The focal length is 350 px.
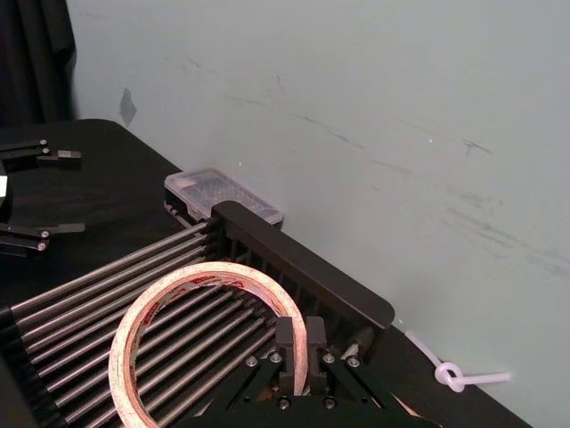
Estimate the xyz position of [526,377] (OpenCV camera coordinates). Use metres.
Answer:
(0.216, 0.142, 0.312)

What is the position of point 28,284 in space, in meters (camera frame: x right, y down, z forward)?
(-0.270, 0.068, 0.362)

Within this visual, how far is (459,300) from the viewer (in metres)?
0.34

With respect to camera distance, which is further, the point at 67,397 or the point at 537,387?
the point at 537,387

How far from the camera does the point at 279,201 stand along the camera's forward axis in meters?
0.47

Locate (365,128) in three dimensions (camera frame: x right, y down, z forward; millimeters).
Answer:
(79, -91, 351)

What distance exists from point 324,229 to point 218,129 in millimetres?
228

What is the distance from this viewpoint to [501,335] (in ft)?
1.04

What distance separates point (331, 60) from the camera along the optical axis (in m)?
0.35

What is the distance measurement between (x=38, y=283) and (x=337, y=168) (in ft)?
1.12

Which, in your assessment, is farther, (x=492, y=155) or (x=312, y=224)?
(x=312, y=224)

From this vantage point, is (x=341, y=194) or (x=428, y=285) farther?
(x=341, y=194)

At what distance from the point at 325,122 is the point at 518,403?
13.15 inches

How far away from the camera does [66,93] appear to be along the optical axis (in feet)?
3.12

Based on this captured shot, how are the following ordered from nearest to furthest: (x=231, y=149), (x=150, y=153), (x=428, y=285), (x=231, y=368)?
(x=231, y=368)
(x=428, y=285)
(x=231, y=149)
(x=150, y=153)

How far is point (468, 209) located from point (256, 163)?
0.28 m

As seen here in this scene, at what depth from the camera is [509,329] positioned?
0.31m

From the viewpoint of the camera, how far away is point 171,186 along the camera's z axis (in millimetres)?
480

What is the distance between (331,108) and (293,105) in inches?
2.21

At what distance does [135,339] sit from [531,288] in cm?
30.0

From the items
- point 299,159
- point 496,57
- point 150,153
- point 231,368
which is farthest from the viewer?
point 150,153

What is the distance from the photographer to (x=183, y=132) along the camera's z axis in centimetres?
59.5

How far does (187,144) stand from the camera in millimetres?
596
